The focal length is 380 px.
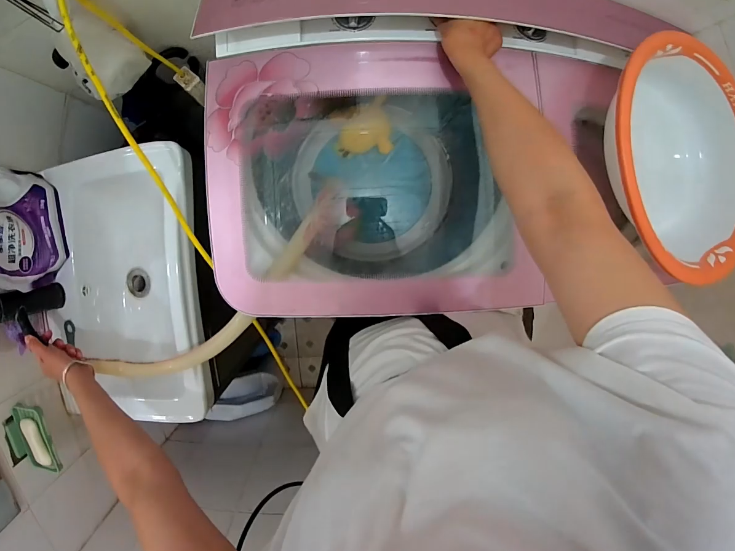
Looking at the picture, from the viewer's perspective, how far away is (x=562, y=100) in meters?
0.445

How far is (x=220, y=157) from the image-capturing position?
17.65 inches

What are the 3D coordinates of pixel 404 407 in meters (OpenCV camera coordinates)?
(0.027, 0.097, 0.267)

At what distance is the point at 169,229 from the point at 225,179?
0.176 m

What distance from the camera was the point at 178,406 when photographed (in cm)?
58.0

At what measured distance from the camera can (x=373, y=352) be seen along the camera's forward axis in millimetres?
441

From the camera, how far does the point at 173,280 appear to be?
56.4 centimetres

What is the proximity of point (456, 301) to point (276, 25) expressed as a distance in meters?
0.451

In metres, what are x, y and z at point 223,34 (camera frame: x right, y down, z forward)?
(-0.197, -0.327, 0.411)

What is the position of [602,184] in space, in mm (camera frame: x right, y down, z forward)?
(351, -137, 474)

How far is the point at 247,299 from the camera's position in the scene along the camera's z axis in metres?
0.482

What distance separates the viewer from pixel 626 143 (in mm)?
342

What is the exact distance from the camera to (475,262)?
0.547 metres

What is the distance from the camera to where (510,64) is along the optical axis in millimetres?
445

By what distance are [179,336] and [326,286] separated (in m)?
0.280

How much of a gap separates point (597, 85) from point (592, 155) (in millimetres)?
116
